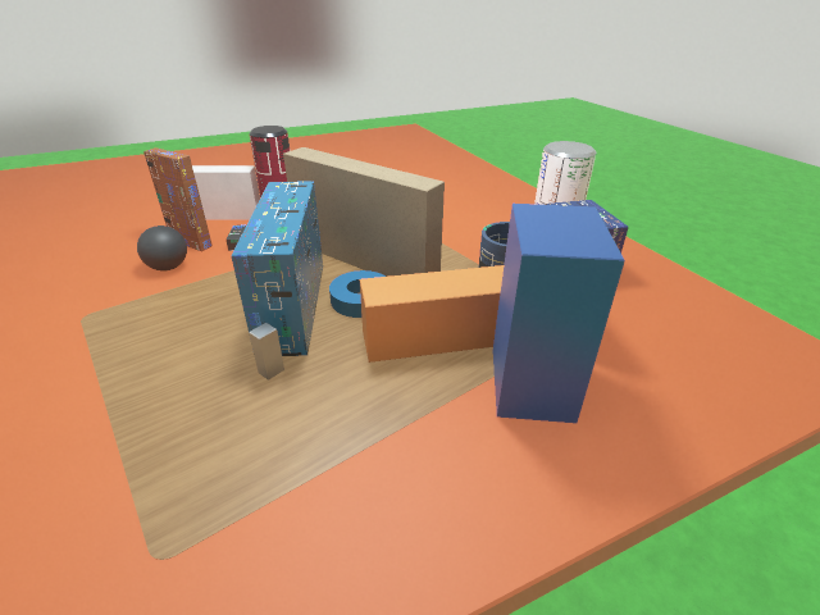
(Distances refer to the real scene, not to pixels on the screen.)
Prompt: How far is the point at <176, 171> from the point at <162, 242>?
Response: 0.09 metres

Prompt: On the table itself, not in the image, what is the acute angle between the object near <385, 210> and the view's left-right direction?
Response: 35 deg

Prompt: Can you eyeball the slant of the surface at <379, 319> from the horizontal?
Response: 90 deg

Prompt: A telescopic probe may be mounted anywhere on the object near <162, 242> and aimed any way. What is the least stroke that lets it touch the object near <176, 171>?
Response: 0.02 metres

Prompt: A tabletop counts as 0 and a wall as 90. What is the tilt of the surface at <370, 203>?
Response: 90 deg

